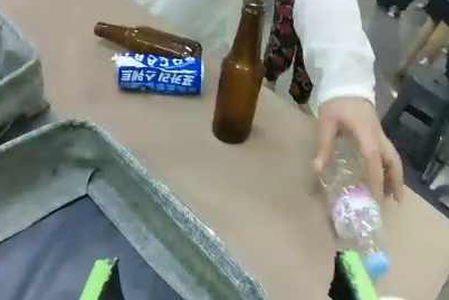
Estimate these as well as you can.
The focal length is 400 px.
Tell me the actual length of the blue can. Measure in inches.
4.9
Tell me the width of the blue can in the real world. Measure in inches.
2.1
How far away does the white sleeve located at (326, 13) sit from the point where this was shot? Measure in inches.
19.3
